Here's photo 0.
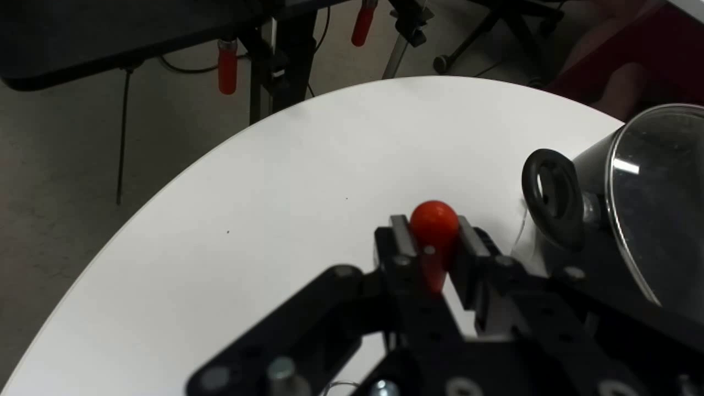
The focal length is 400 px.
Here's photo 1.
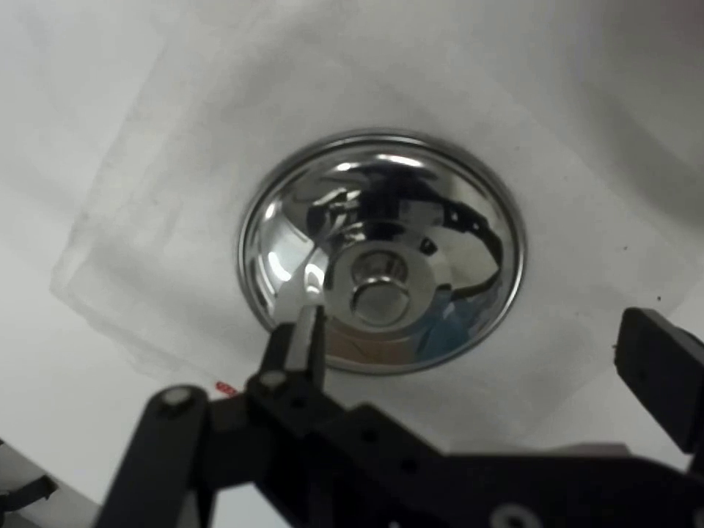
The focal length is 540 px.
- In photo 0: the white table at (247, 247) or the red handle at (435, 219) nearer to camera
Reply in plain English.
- The red handle is the nearer one.
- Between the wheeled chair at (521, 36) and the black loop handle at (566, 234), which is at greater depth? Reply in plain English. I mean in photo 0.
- The wheeled chair is deeper.
